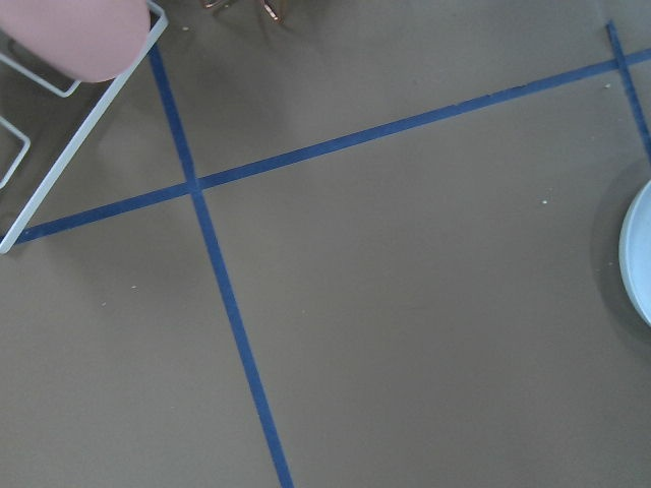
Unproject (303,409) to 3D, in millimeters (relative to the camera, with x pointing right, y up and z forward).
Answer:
(-18, -133, 386)

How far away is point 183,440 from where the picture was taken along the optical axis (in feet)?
1.228

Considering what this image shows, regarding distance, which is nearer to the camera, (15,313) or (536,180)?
(15,313)

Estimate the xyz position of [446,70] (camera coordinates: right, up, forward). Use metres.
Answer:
(0.106, 0.155, 0.416)

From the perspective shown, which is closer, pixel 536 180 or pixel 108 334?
pixel 108 334

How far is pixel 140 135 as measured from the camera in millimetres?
382

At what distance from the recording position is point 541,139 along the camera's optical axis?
42.3 cm

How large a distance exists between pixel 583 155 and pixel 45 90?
0.460m

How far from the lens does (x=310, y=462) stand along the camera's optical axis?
0.385 m

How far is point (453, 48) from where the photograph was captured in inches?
16.47

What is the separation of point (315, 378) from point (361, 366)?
0.039m

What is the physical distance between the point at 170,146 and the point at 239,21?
0.397 ft

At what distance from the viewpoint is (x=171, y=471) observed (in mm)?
372

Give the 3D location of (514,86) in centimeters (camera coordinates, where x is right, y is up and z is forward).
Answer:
(16.8, 14.3, 42.3)

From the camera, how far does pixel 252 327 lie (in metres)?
0.385

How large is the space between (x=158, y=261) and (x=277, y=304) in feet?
0.332

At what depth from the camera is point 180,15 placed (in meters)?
0.391

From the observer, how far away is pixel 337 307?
39.4 cm

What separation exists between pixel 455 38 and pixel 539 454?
37.2 centimetres

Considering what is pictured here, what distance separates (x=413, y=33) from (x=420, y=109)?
68 millimetres
